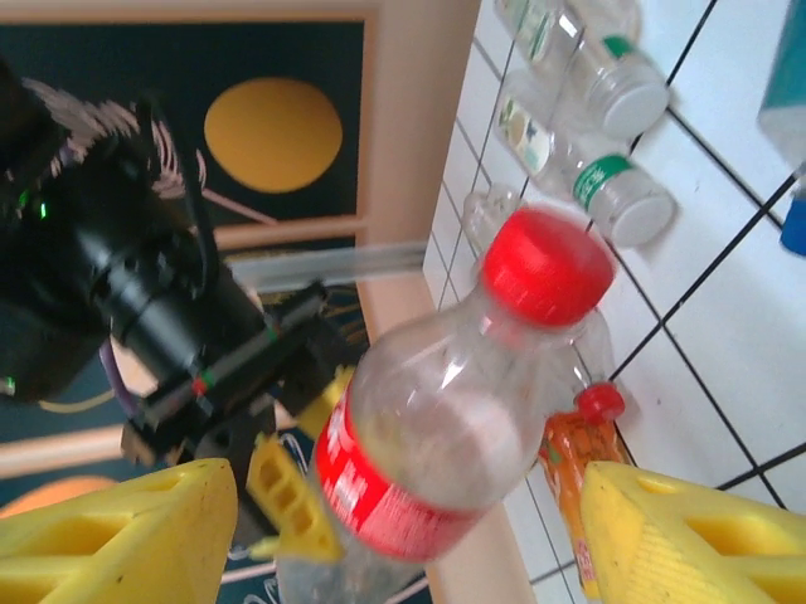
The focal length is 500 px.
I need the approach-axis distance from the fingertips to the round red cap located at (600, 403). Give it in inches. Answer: Approximately 8.2 inches.
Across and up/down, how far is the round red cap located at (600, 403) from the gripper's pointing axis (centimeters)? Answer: To center the round red cap located at (600, 403) on the tool axis, the gripper moves 13.5 centimeters right and 14.0 centimeters down.
